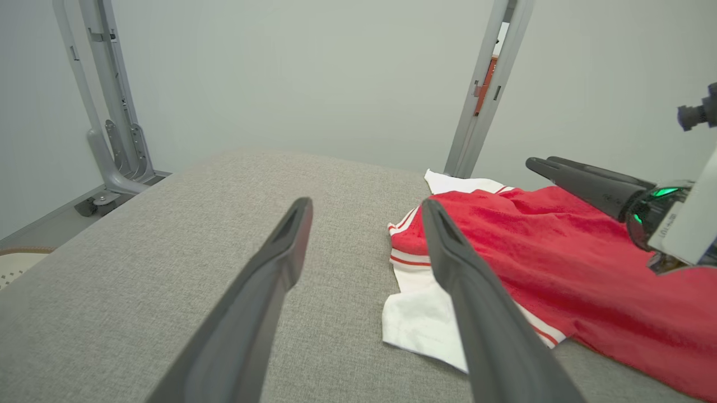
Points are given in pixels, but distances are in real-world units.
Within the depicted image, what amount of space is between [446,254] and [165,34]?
0.94 meters

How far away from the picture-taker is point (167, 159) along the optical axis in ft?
3.00

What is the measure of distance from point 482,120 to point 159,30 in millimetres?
887

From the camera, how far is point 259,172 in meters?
0.42

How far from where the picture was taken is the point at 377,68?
2.276 ft

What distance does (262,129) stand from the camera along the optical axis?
0.82 metres

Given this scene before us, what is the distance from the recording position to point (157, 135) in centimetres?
87.4

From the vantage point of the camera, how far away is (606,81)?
0.62 meters

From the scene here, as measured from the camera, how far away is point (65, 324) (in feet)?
0.65

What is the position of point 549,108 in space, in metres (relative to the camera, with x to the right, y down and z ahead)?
(0.480, -0.207, 0.669)

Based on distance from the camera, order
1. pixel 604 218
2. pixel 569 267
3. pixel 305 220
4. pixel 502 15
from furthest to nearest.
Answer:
pixel 502 15, pixel 604 218, pixel 569 267, pixel 305 220

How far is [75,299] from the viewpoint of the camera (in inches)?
8.56

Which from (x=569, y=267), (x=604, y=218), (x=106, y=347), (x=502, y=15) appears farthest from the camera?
(x=502, y=15)

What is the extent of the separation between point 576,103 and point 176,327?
2.861 feet

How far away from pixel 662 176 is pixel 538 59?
493mm

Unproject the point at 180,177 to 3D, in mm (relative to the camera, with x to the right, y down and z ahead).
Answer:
(-262, -22, 403)

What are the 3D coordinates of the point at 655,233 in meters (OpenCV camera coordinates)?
(0.187, 0.026, 0.162)

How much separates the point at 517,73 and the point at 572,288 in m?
0.58

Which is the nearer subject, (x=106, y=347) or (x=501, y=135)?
(x=106, y=347)

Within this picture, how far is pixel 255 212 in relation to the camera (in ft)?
1.08

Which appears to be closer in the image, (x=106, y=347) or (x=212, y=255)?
(x=106, y=347)

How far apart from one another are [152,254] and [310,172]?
0.758ft

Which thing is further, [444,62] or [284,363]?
[444,62]
